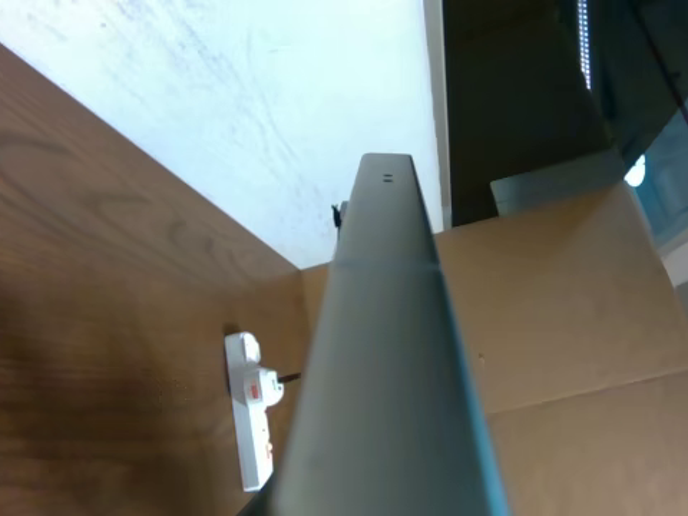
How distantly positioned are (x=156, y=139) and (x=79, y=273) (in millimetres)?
208

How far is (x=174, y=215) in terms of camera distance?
2.008 ft

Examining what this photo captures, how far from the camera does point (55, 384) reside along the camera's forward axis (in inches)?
14.46

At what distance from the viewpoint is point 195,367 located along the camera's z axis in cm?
57.2

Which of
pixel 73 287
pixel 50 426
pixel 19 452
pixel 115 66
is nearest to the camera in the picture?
pixel 19 452

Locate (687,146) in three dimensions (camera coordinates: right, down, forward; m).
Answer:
(2.128, -0.689, 2.730)

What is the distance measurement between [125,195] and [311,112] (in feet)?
0.758

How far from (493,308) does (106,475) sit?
79.6 cm

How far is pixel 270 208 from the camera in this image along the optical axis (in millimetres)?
794

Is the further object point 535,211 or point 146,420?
point 535,211

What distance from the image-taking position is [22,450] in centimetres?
32.7

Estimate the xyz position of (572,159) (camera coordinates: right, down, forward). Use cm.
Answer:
(53.0, -22.7, 104.4)

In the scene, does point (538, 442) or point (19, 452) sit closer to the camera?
point (19, 452)

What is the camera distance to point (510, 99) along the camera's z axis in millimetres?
1059

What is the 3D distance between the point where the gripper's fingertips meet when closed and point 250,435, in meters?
0.573

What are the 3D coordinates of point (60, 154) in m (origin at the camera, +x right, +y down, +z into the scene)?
(-0.255, -0.094, 0.435)

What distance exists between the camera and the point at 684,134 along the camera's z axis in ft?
9.008

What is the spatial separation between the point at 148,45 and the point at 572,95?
3.133ft

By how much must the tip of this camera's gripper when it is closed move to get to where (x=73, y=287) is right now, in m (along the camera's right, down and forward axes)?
(-0.235, -0.009, 0.315)

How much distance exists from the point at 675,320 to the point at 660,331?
1.57 inches

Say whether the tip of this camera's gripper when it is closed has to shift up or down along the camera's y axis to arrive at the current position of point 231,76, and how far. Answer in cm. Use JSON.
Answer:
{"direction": "up", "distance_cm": 22.0}

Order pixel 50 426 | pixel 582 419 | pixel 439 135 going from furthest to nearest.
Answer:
pixel 582 419 → pixel 439 135 → pixel 50 426

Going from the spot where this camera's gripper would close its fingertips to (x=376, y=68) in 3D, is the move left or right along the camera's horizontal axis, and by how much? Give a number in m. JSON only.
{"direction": "right", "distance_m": 0.031}

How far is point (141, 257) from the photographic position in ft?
1.704

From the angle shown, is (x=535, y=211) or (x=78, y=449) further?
(x=535, y=211)

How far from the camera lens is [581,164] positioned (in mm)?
1041

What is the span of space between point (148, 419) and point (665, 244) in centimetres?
268.9
